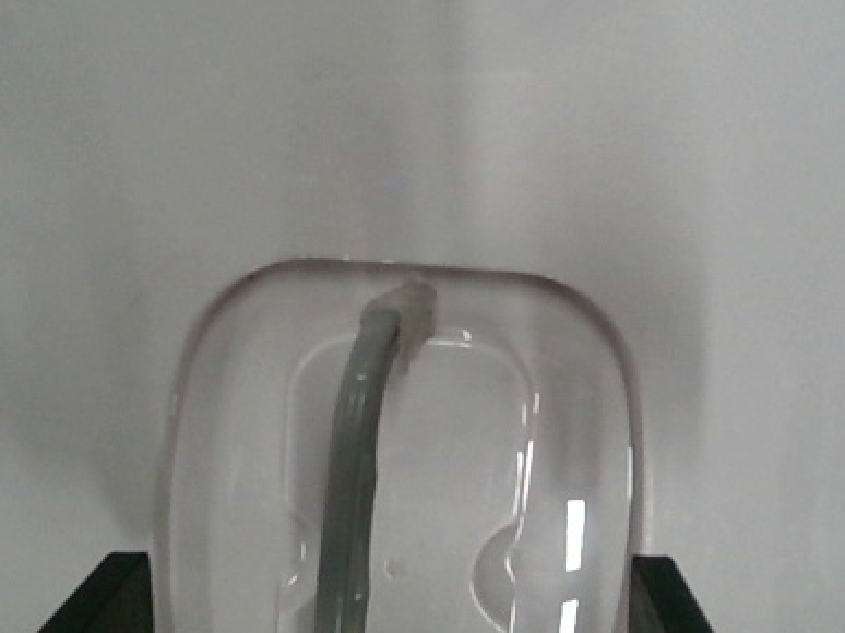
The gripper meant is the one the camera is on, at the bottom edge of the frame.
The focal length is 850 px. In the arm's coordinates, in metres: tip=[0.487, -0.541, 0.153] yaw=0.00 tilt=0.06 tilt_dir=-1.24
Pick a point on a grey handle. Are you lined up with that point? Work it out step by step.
Grey handle: pixel (350, 559)
Spot straight below the gripper: (391, 588)
Gap right in the image: about -0.008 m
Gap up in the image: about 0.007 m
Image right, in the arm's axes = (cos(yaw), sin(yaw)) = (cos(0.00), sin(0.00)) = (1.000, 0.000)
Image up, in the arm's axes = (-sin(yaw), cos(yaw)) = (0.000, 1.000)
Move = gap right * image right + gap up * image up = -0.008 * (1.000, 0.000) + 0.007 * (0.000, 1.000) = (-0.008, 0.007) m
Goal = tip + move = (0.487, -0.541) + (-0.008, 0.007) = (0.479, -0.534) m
Length of the move = sqrt((-0.008)^2 + 0.007^2) = 0.011 m
Lined up (within 0.02 m)? 0.011 < 0.02, so yes
